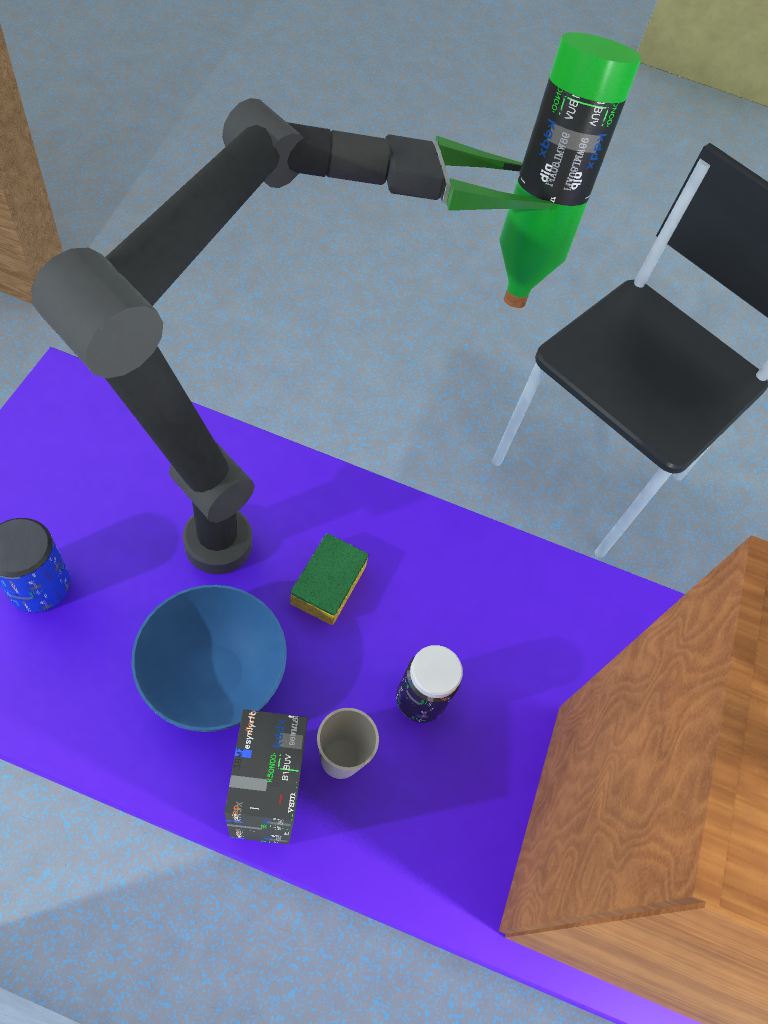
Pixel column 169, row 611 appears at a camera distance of 956 mm.
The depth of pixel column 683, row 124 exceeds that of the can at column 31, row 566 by 2329 mm.
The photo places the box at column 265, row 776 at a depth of 770 mm.
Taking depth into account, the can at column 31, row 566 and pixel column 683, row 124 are 3229 mm apart.
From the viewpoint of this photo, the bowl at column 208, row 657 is 981 mm away.
